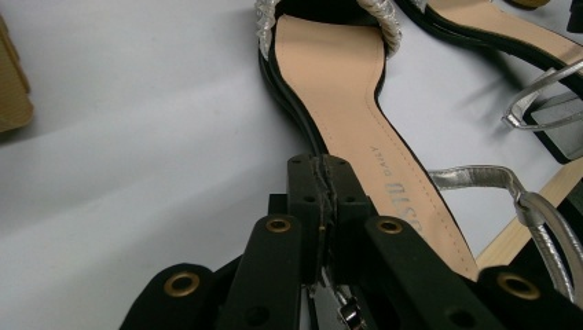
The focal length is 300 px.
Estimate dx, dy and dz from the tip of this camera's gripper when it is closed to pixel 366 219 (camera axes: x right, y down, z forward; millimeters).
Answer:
(11, 7, -33)

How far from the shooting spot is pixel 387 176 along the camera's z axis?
0.12 metres

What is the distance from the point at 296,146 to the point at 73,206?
0.354ft

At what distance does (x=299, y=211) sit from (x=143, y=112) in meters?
0.11

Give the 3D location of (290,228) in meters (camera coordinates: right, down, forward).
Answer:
(0.000, 0.015, 0.072)

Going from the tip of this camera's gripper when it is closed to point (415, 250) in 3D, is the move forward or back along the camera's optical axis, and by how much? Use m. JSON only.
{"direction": "back", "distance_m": 0.050}

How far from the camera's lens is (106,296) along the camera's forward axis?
0.12 metres

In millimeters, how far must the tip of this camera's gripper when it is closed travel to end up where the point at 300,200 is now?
32

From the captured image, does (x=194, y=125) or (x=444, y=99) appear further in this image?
(x=444, y=99)

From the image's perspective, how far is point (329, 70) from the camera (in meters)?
0.18

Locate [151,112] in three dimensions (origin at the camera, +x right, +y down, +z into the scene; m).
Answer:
(-0.071, -0.027, 0.152)

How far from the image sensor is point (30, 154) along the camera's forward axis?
12.8cm

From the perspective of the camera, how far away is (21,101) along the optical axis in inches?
4.64

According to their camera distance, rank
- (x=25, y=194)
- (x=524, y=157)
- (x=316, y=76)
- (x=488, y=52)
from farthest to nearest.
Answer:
(x=488, y=52)
(x=524, y=157)
(x=316, y=76)
(x=25, y=194)

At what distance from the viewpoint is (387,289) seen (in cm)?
6.1

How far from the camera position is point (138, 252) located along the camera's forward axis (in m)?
0.12

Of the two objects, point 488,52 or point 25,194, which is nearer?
point 25,194

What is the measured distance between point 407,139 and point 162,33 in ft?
0.54

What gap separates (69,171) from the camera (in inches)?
5.12

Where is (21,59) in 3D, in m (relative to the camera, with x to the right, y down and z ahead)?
(-0.130, -0.051, 0.143)

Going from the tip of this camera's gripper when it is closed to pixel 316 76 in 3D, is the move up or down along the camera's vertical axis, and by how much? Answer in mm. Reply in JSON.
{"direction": "up", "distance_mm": 59}

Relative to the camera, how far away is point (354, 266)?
3.20 inches

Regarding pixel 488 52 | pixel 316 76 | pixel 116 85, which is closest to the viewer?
pixel 116 85

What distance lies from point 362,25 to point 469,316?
19.9cm

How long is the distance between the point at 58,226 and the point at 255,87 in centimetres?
11.7

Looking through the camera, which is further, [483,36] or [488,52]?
[488,52]

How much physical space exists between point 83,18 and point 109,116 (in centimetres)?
6.4
